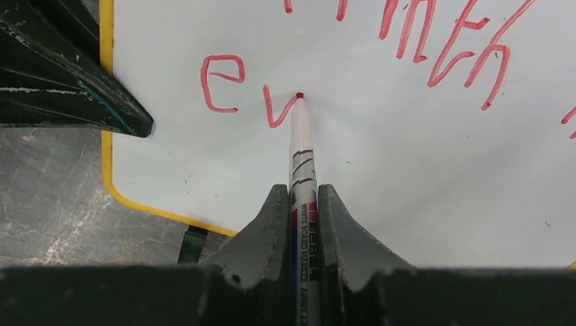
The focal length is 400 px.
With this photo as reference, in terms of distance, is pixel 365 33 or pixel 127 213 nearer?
pixel 365 33

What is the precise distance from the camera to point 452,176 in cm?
21.0

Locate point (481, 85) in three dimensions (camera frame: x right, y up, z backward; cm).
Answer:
(8.6, 3.5, -17.2)

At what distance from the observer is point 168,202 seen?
0.849 ft

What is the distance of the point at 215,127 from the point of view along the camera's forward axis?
21.2 centimetres

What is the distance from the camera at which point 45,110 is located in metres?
0.199

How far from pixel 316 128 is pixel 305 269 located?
0.117 metres

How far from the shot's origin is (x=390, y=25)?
0.529ft

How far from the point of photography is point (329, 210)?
11.1 cm

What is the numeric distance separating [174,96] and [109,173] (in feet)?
0.259

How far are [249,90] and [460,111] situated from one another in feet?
0.329

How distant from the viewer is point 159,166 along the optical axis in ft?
0.778

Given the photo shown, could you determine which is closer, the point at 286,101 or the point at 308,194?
the point at 308,194

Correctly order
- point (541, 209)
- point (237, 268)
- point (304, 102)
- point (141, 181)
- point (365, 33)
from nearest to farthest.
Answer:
1. point (237, 268)
2. point (365, 33)
3. point (304, 102)
4. point (541, 209)
5. point (141, 181)

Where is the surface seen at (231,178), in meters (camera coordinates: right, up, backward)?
(-0.032, -0.009, -0.236)

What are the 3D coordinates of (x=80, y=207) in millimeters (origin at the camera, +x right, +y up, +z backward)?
(-140, -30, -281)

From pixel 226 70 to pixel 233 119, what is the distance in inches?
1.11

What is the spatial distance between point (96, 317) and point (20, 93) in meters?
0.197

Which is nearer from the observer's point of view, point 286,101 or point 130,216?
point 286,101

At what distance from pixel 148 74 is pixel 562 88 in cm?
18.9

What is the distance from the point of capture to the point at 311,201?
0.399 ft

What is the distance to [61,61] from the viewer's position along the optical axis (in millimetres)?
171

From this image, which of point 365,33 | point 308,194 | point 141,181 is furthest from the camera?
point 141,181
